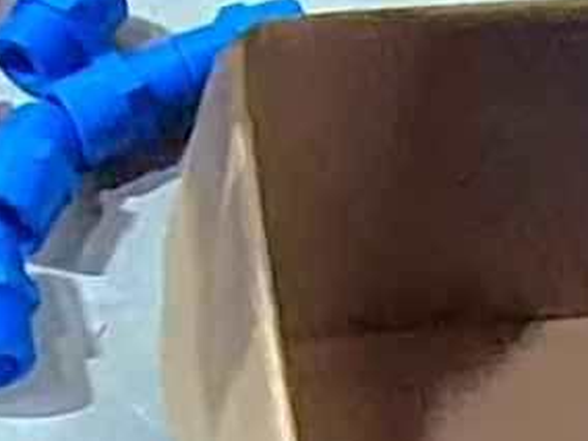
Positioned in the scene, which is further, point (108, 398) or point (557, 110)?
point (108, 398)

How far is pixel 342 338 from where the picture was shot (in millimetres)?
408

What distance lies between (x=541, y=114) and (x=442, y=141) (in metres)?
0.03

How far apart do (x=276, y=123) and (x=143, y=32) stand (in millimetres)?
172

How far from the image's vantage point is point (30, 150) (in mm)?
412

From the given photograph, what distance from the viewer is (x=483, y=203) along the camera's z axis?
0.38 m

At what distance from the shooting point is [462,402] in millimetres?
406

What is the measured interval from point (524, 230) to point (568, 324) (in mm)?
47

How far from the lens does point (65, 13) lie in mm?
457

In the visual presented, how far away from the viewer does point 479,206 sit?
37.8 centimetres

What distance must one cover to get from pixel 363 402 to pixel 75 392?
3.27 inches

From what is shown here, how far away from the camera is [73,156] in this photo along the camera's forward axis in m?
0.42

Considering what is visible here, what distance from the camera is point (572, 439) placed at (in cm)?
40.0

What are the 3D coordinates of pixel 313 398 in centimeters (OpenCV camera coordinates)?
(0.5, 5.1, 39.8)

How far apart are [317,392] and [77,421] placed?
7.0 cm

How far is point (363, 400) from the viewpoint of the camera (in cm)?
40.1

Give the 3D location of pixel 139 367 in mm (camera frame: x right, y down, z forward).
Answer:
(-46, 43, 405)

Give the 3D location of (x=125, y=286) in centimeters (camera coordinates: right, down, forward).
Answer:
(-5.2, 2.0, 41.8)

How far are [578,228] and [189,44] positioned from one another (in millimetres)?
141

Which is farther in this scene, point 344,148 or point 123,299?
point 123,299

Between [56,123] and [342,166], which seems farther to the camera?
[56,123]
